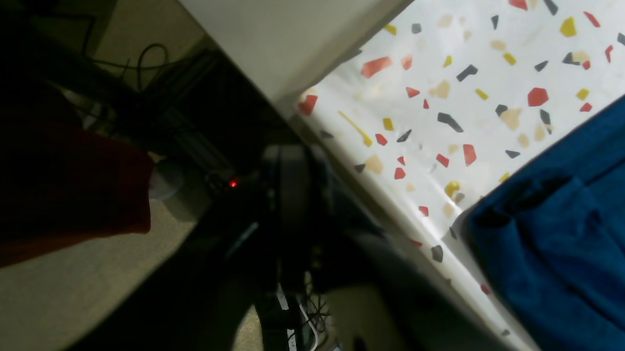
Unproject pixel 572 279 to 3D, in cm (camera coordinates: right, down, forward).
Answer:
(16.5, 6.7, 22.9)

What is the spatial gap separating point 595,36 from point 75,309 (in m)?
1.26

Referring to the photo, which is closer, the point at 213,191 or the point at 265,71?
the point at 265,71

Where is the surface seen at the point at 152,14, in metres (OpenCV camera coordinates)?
(-0.473, -0.475, 1.006)

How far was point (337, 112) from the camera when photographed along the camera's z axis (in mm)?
214

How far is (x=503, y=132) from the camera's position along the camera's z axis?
24.2 cm

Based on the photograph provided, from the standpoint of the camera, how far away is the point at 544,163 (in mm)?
241

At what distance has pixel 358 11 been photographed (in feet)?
0.78

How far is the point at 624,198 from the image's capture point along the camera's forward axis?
24.1 centimetres

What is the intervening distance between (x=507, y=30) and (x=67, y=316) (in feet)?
4.08

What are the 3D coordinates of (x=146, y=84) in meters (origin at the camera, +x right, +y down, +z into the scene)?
(-0.472, -0.258, 0.965)

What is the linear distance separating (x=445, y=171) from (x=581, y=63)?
0.386 feet

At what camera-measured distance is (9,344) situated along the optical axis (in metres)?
0.96

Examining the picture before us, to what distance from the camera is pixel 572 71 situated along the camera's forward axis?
245mm

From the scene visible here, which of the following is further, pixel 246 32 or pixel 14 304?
pixel 14 304

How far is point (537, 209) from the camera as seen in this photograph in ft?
0.74

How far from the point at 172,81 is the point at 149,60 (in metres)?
0.13

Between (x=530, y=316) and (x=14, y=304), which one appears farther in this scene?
(x=14, y=304)

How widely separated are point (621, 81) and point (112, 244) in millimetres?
1130

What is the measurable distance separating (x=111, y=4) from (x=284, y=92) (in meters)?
1.06

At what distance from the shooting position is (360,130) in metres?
0.22
